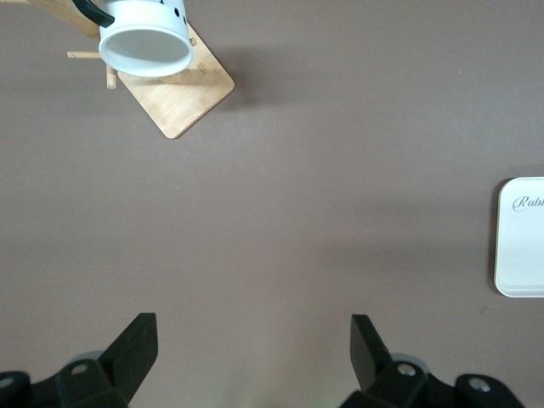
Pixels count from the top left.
Question: gripper pushed 10 centimetres where it points... still short of the cup? (yes/no)
Answer: yes

Question: You're trying to reach the cup. Move left or right?
Answer: left

Question: On the wrist camera, does the arm need to shift up or down to be pointed dead at the cup?
Answer: up

